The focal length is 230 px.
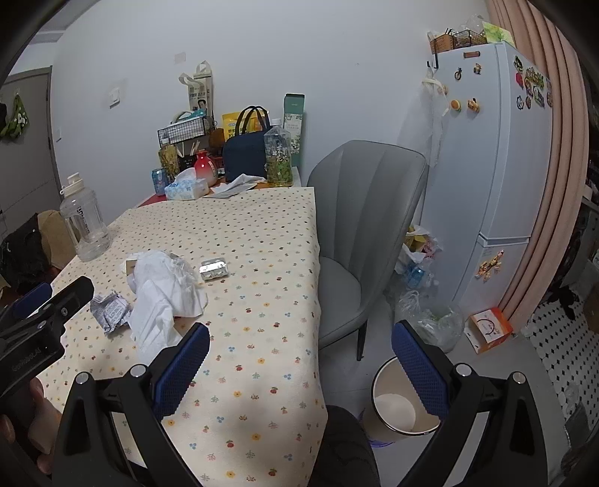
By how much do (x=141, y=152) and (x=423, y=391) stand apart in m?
1.482

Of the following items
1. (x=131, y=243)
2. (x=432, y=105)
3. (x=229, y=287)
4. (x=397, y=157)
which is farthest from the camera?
(x=432, y=105)

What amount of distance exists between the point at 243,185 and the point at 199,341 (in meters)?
0.748

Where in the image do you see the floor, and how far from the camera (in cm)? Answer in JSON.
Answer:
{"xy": [380, 340], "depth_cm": 106.2}

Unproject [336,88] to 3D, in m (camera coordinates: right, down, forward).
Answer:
(0.178, -0.814, 0.885)

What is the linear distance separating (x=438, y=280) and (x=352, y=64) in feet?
4.008

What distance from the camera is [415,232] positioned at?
3.829 ft

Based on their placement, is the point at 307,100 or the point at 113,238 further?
the point at 307,100

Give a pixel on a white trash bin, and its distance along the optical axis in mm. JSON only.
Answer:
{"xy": [401, 404], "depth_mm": 605}

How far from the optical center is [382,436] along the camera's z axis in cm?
48.2

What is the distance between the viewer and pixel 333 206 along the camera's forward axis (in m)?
0.839

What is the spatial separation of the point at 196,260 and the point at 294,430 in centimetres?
33.6

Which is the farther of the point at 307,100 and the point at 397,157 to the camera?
the point at 307,100

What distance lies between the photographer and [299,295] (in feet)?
1.055

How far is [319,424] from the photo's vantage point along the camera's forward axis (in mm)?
198

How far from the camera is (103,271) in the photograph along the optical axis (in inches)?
14.86

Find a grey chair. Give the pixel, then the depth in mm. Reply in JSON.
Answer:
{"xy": [359, 225], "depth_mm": 768}

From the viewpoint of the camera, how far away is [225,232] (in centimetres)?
48.8

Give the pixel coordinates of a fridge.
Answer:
(493, 150)

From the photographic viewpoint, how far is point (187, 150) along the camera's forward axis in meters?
0.897

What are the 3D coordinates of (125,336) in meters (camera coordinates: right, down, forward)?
(-0.249, 0.114, 0.245)
